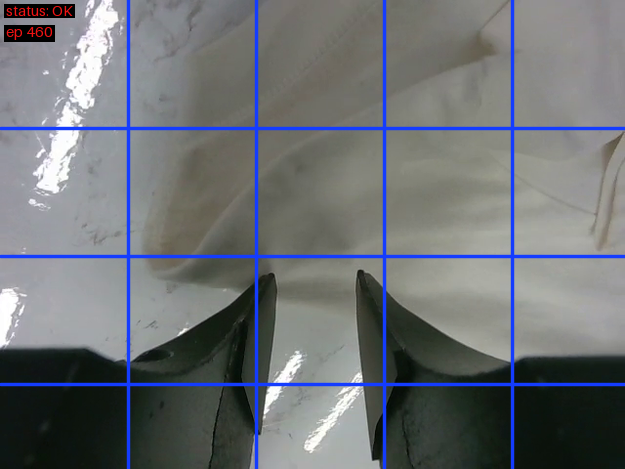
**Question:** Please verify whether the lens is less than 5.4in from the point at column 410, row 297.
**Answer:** No

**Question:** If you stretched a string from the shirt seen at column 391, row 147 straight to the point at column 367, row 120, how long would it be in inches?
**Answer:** roughly 0.5in

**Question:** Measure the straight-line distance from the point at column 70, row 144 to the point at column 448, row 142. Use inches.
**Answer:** Approximately 5.0in.

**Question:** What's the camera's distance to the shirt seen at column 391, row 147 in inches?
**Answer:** Around 5.6in.

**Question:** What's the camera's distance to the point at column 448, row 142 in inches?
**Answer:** That's 5.7in.

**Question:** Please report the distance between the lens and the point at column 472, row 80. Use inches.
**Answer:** Its depth is about 5.4in.

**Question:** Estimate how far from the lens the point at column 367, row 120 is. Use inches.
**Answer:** Maybe 5.3in.

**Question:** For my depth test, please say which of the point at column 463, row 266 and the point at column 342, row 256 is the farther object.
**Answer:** The point at column 463, row 266 is deeper.

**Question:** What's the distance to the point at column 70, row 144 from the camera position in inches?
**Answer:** I'd estimate 4.4in.

